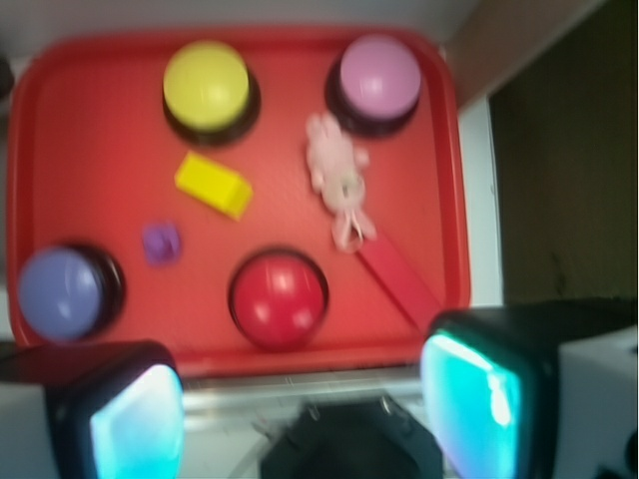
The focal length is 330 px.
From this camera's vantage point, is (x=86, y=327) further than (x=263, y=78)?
No

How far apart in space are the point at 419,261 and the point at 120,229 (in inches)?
10.34

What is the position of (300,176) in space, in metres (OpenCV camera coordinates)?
(-0.003, -0.060, 0.290)

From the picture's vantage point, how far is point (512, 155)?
30.8 cm

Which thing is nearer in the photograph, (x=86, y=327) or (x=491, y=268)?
(x=86, y=327)

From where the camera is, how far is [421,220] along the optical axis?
0.296m

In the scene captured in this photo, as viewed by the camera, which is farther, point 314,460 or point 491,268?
point 491,268

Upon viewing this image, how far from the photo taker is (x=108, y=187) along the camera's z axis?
0.278m

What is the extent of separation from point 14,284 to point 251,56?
0.286 metres

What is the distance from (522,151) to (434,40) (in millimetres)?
136

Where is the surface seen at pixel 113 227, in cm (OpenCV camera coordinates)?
(-16.3, -1.5, 27.6)

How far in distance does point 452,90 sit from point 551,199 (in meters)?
0.136

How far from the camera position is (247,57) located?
293mm

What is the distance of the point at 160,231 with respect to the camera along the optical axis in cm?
26.8

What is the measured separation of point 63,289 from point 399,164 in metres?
0.299

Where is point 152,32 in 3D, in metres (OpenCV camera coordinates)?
(-0.133, -0.187, 0.276)

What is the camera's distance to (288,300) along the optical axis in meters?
0.254

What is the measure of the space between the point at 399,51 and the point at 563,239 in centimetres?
22.4

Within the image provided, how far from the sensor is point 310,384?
0.274m

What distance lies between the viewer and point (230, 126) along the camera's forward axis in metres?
0.269

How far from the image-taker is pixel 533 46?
20.2 centimetres
